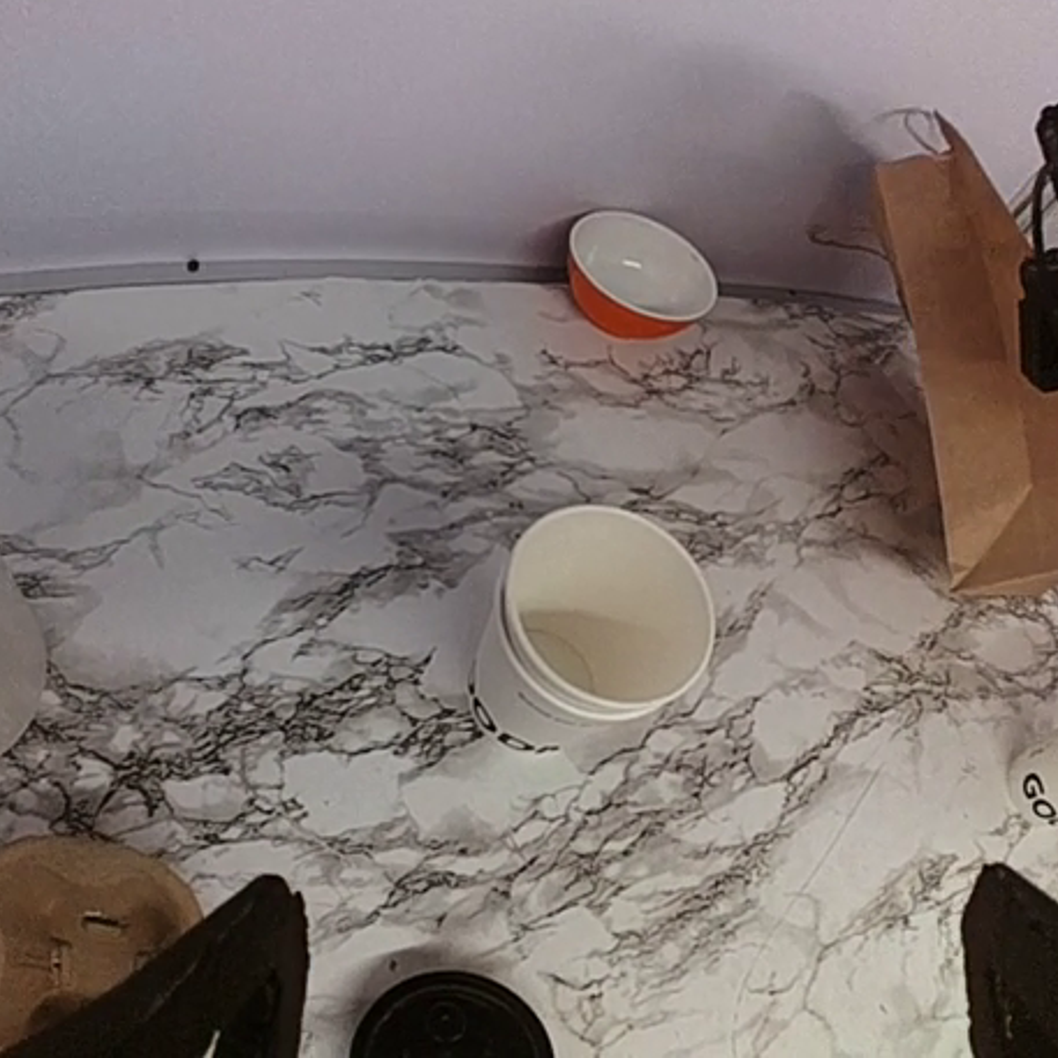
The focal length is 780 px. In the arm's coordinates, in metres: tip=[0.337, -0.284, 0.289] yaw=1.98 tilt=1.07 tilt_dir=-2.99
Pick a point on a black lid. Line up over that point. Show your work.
Black lid: at (434, 1012)
Spot straight below the gripper: (380, 952)
Offset right in the picture: about 0.023 m
Offset up in the picture: about -0.026 m
Picture right, in the arm's axes = (cos(yaw), sin(yaw)) = (cos(1.98), sin(1.98)) = (-0.398, 0.917)
Picture up, in the arm's axes = (-sin(yaw), cos(yaw)) = (-0.917, -0.398)
Move = offset right * picture right + offset up * picture up = 0.023 * (-0.398, 0.917) + (-0.026) * (-0.917, -0.398) = (0.015, 0.031) m
Goal = tip + move = (0.337, -0.284) + (0.015, 0.031) = (0.352, -0.253) m
Length of the move = sqrt(0.015^2 + 0.031^2) = 0.034 m
Already lined up (within 0.02 m)? 0.034 >= 0.02, so no
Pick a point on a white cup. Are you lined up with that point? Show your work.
White cup: at (598, 640)
Spot straight below the gripper: (380, 952)
Offset right in the picture: about 0.088 m
Offset up in the picture: about 0.158 m
Picture right, in the arm's axes = (cos(yaw), sin(yaw)) = (cos(1.98), sin(1.98)) = (-0.398, 0.917)
Picture up, in the arm's axes = (-sin(yaw), cos(yaw)) = (-0.917, -0.398)
Move = offset right * picture right + offset up * picture up = 0.088 * (-0.398, 0.917) + 0.158 * (-0.917, -0.398) = (-0.180, 0.018) m
Goal = tip + move = (0.337, -0.284) + (-0.180, 0.018) = (0.157, -0.266) m
Length of the move = sqrt((-0.180)^2 + 0.018^2) = 0.181 m
Lined up (within 0.02 m)? 0.181 >= 0.02, so no
